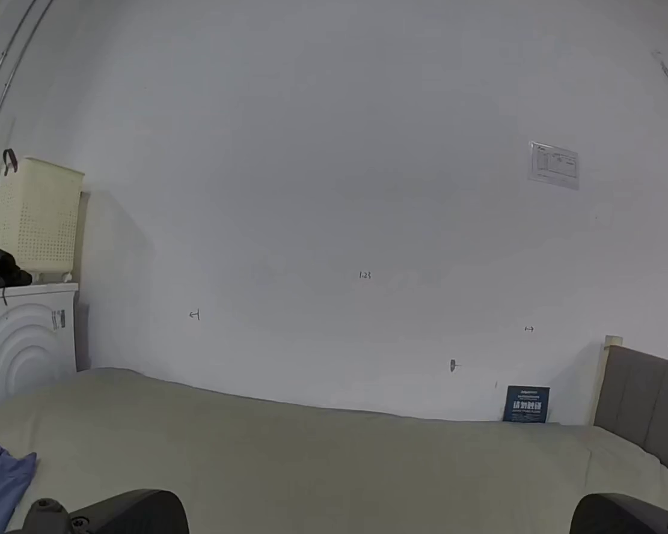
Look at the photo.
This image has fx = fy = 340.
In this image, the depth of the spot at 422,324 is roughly 1120 millimeters.
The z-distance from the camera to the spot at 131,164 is 1366 millimeters.
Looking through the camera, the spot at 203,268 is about 1264 millimeters away.
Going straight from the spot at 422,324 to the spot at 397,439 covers 419 millimeters.
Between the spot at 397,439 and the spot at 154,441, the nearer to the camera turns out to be the spot at 154,441.
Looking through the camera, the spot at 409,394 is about 1105 millimeters away.
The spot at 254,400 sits 1100 millimeters from the camera.
